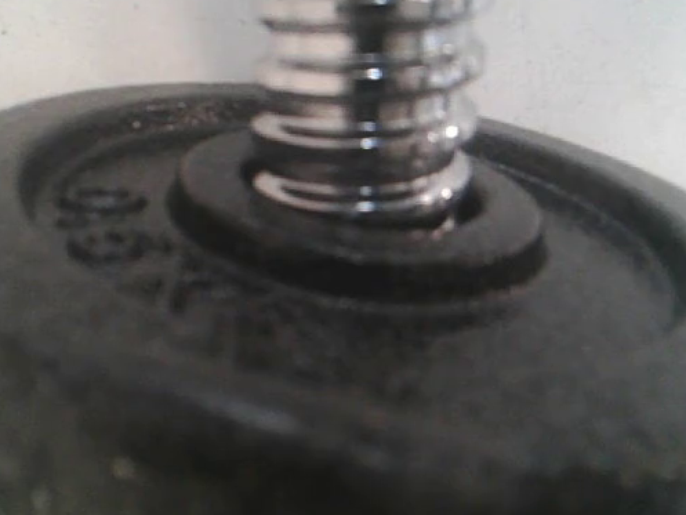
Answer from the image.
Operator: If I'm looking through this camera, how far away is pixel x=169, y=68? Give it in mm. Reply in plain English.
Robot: The depth of pixel x=169, y=68 is 113 mm.
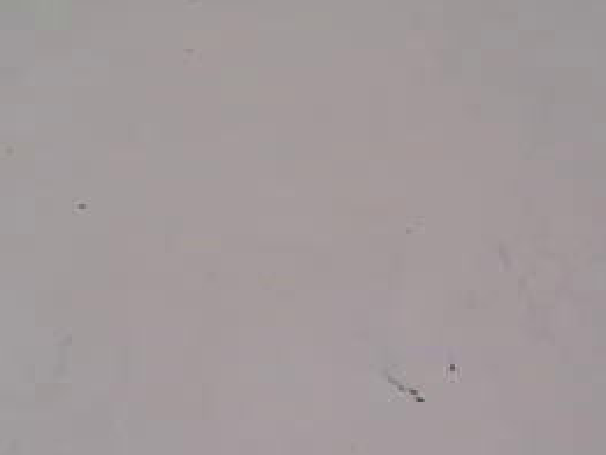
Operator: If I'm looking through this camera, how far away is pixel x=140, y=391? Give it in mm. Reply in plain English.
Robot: The depth of pixel x=140, y=391 is 332 mm.
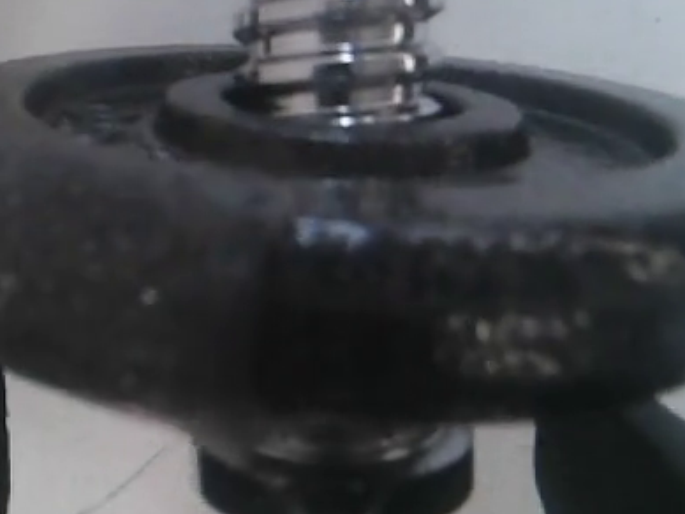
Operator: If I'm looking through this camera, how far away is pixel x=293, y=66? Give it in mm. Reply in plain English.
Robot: The depth of pixel x=293, y=66 is 93 mm.
